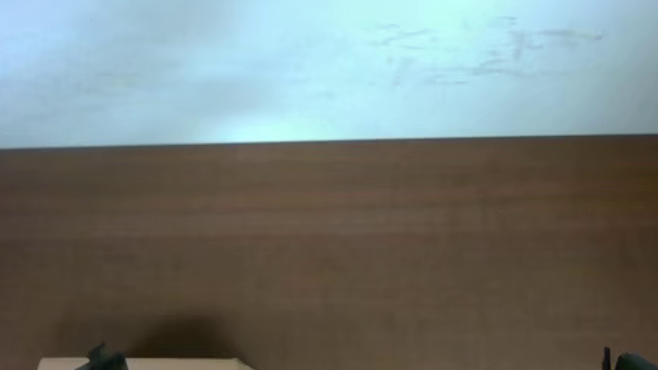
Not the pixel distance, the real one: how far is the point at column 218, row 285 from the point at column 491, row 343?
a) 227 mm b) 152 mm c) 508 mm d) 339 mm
d
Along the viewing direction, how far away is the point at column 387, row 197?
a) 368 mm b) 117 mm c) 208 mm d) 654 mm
d
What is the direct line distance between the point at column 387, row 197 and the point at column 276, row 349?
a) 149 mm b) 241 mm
b
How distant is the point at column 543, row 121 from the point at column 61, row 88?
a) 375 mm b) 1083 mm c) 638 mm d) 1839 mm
c
